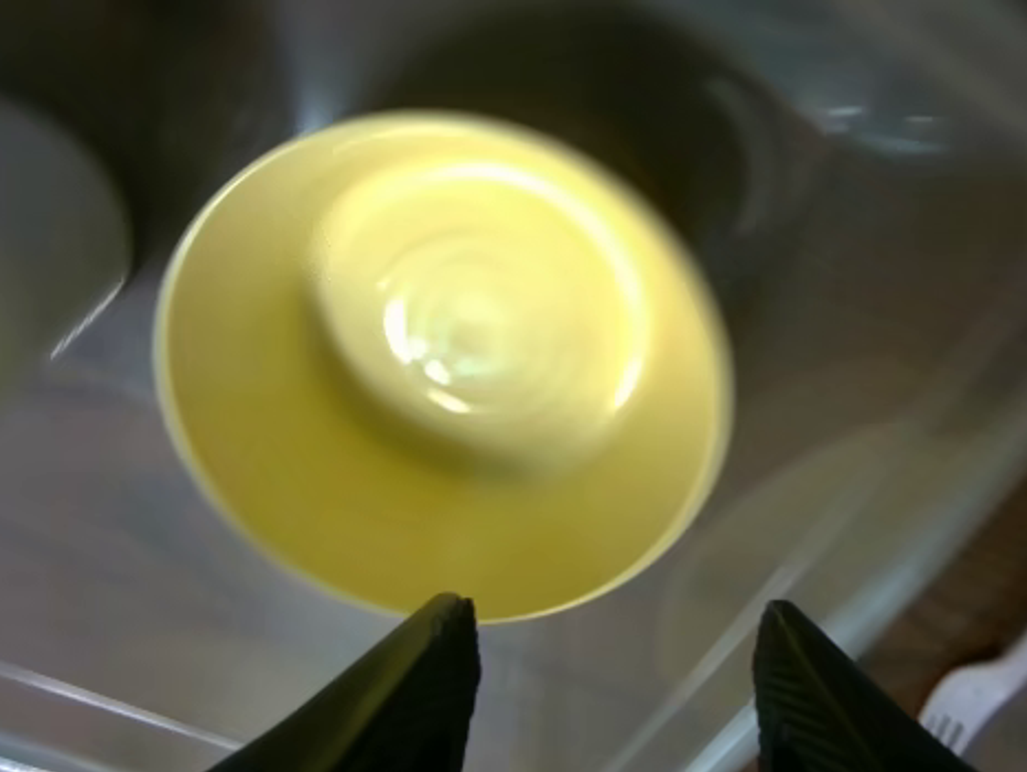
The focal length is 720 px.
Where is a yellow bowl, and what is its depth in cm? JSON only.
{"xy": [470, 453], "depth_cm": 20.0}
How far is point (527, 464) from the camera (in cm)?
20.0
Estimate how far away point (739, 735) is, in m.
0.273
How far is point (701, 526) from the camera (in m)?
0.228
